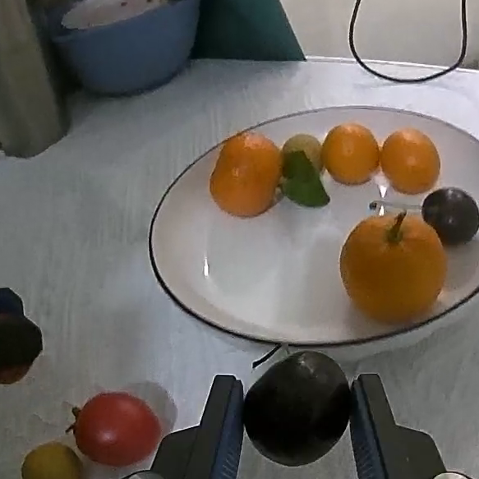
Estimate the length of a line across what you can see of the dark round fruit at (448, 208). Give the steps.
Real span ≈ 2.8 cm
Edges: (434, 190), (472, 238)
Apparent span = √((472 − 434)² + (238 − 190)²) = 61 px
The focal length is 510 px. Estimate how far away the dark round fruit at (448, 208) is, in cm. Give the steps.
Distance from the camera = focal length × real span ÷ apparent span = 510 × 2.8 ÷ 61 = 23.4 cm
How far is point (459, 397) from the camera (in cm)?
18.2
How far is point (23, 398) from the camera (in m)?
0.213
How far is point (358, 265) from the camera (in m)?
0.197
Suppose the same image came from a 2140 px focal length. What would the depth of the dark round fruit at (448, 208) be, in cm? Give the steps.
Distance from the camera = focal length × real span ÷ apparent span = 2140 × 2.8 ÷ 61 = 98.2 cm
